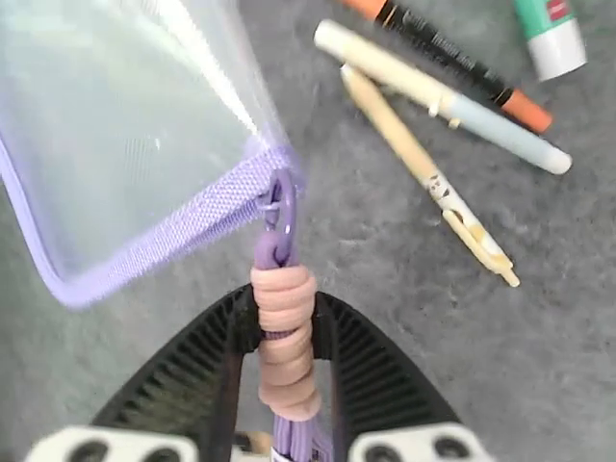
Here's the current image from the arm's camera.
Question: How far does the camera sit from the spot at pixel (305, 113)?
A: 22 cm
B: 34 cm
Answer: A: 22 cm

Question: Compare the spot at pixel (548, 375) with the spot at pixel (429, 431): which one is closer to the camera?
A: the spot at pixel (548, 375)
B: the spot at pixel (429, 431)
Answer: B: the spot at pixel (429, 431)

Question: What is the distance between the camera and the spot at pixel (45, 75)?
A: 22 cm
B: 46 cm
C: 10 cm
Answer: A: 22 cm

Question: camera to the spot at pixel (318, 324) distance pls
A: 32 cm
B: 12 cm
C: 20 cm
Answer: B: 12 cm

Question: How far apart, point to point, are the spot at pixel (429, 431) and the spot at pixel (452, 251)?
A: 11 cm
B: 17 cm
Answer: B: 17 cm

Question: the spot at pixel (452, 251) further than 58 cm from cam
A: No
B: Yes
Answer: A: No

